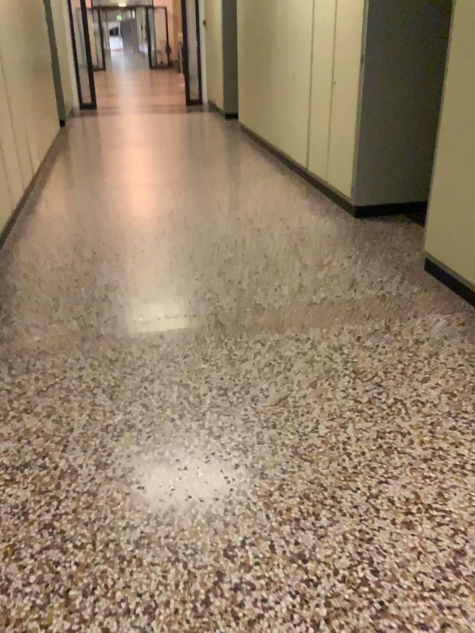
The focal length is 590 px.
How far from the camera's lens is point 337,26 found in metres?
4.68

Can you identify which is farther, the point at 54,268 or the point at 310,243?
the point at 310,243

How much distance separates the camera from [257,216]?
469 cm

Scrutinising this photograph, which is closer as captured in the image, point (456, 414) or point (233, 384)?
point (456, 414)

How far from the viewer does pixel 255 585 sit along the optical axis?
63.2 inches

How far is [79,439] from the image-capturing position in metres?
2.19

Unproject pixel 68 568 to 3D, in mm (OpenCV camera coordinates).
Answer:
(-481, 716, 1656)

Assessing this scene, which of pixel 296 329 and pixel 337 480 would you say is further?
pixel 296 329

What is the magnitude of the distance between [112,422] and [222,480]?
55 cm

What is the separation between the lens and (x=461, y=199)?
309cm

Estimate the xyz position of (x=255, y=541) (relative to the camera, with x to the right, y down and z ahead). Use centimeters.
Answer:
(5, 67, 175)

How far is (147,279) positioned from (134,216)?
4.37 ft

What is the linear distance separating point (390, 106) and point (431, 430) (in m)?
2.94

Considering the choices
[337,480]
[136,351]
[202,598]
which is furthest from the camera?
[136,351]

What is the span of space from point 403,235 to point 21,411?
3047mm

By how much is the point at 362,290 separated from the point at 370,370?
2.93ft

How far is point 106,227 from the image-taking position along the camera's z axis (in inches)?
179

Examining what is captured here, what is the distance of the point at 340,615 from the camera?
1.52 metres

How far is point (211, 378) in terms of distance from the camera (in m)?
2.58

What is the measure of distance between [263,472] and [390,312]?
143 cm

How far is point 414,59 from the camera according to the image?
14.0 ft

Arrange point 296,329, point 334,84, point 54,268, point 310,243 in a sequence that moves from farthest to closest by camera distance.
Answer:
point 334,84
point 310,243
point 54,268
point 296,329

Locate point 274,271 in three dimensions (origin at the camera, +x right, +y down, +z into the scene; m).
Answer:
(0.23, -0.28, 3.69)
